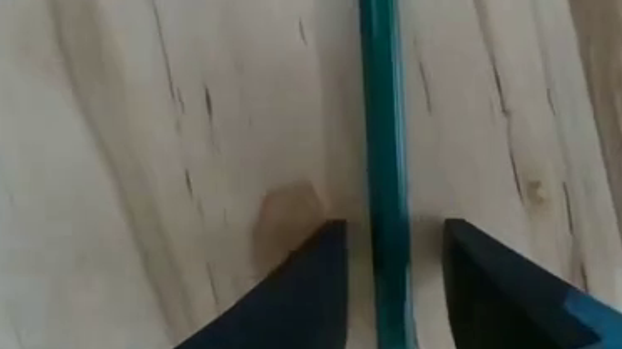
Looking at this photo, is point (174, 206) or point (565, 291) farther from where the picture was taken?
point (174, 206)
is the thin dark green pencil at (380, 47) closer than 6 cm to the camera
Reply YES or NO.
NO
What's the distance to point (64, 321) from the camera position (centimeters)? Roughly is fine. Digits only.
11
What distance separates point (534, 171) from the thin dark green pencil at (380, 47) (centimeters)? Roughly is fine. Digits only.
4
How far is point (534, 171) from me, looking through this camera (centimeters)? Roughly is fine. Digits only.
10
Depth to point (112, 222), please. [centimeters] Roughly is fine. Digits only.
11
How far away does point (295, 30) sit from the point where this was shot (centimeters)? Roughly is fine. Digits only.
10
